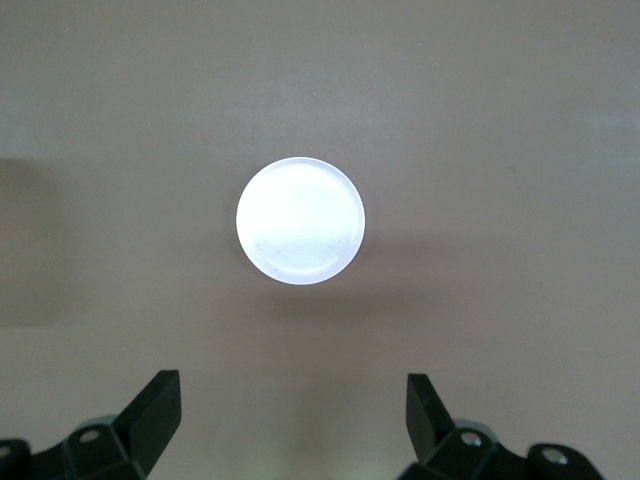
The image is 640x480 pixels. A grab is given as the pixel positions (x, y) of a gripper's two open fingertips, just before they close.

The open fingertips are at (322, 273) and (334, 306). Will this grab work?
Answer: No

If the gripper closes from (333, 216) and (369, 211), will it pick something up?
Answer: Yes

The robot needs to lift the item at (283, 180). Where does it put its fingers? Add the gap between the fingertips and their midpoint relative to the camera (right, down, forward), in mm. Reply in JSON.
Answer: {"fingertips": [[325, 213], [373, 199]], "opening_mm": 73, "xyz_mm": [40, -52, 569]}

